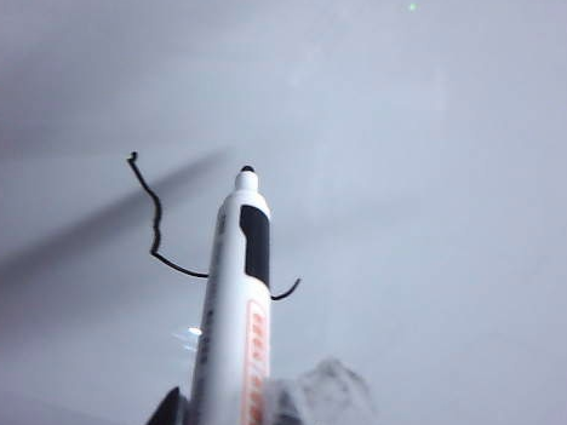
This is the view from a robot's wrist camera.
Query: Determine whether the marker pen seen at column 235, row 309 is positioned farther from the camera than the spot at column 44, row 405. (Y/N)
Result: N
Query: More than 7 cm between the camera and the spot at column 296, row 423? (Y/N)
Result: Y
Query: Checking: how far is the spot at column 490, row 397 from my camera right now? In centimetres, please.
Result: Looks like 28.0 cm.
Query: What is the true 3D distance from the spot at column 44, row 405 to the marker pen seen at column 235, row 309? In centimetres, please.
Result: Around 29.8 cm, point to point.
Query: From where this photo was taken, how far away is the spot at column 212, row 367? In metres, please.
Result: Roughly 0.106 m from the viewpoint.
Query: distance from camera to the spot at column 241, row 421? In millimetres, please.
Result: Estimated at 96 mm.
